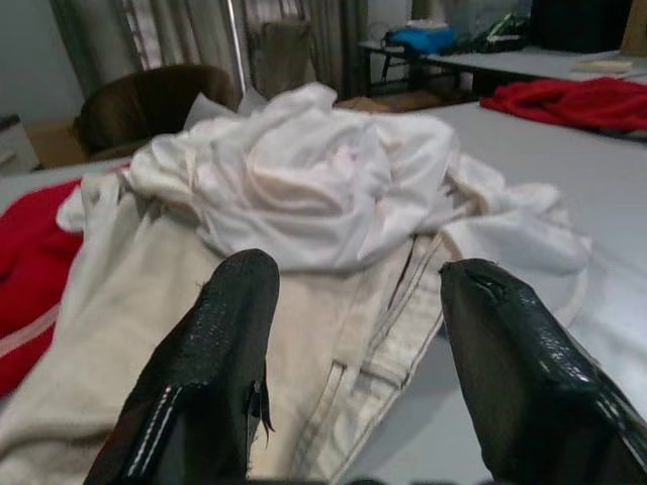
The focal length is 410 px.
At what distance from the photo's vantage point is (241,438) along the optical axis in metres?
0.070

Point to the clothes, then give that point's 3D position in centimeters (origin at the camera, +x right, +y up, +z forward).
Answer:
(302,191), at (-1.6, 3.5, 27.4)

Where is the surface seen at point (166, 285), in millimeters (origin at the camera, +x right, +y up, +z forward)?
(-103, -27, 263)

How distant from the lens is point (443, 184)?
1.069 ft

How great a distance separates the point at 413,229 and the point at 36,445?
0.247 metres

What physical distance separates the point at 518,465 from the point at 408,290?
20.9cm

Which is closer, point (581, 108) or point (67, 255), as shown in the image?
point (67, 255)

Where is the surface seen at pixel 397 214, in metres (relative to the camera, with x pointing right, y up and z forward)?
(0.052, 0.021, 0.305)

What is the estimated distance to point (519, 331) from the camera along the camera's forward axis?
0.222 feet

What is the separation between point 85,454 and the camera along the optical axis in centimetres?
17.2

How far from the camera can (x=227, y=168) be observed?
0.972ft

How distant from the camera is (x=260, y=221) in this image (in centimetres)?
28.1

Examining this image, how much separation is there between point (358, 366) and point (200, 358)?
176 millimetres

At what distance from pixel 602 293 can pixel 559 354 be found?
0.307m

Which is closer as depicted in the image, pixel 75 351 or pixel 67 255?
pixel 75 351

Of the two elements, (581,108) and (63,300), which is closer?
(63,300)

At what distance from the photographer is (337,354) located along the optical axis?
0.230m

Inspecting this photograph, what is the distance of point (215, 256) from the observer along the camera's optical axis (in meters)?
0.285
